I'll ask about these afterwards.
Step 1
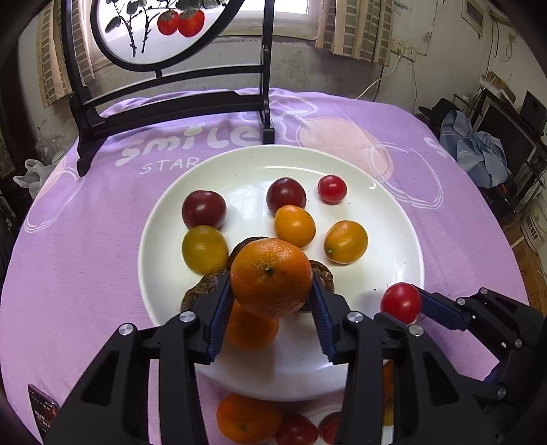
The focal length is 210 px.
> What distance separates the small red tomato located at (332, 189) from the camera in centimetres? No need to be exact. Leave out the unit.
21
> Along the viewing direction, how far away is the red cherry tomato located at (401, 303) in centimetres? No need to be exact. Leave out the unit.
11
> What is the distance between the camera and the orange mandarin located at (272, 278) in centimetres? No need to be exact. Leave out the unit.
9
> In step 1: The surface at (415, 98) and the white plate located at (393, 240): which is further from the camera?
surface at (415, 98)
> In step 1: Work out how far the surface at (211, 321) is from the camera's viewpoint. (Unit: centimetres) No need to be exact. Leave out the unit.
8
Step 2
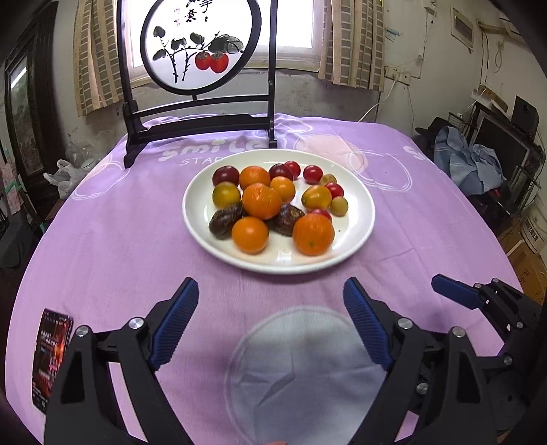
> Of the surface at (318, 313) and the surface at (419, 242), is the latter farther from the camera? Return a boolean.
true
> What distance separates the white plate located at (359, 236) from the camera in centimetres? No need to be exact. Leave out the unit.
22
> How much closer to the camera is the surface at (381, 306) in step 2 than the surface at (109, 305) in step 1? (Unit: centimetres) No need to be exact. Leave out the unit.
6
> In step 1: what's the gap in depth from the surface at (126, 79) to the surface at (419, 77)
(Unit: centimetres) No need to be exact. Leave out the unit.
11
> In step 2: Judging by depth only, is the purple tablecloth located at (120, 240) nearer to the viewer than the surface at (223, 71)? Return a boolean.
true
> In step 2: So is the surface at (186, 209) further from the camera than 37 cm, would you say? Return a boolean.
false
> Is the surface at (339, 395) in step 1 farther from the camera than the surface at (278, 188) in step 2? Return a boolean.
false
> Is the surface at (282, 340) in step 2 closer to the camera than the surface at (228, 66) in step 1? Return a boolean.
true
